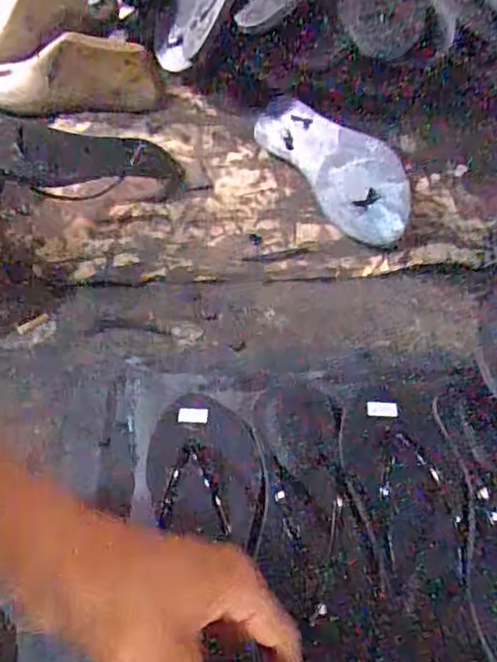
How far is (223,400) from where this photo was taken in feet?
1.719

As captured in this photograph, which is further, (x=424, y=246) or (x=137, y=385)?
(x=424, y=246)

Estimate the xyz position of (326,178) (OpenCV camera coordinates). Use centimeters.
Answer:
(8.3, -16.2, 65.0)

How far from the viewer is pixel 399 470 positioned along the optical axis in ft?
1.554

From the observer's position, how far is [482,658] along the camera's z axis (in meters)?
0.398

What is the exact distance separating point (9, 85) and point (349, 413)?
1.873 feet

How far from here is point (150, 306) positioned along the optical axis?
594 millimetres

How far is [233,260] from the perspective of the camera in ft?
2.026

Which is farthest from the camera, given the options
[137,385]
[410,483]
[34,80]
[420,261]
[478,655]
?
[34,80]

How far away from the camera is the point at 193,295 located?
0.602 meters

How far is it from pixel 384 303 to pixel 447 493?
0.637 feet

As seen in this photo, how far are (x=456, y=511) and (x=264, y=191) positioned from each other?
391 millimetres

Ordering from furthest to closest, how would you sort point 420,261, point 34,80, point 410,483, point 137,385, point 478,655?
point 34,80, point 420,261, point 137,385, point 410,483, point 478,655

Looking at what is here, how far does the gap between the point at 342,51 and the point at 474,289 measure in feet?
0.956

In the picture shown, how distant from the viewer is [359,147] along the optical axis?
2.058ft

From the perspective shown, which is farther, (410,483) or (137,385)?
(137,385)

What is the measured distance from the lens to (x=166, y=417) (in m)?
0.517

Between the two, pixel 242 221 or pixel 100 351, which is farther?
pixel 242 221

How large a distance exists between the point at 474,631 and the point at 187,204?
47.1 cm

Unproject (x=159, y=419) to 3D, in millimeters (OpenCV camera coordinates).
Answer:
(-75, 75, 515)

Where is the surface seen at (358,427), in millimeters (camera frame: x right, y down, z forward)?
(90, 79, 500)

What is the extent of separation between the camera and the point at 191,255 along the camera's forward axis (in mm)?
622

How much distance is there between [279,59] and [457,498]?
1.654 ft
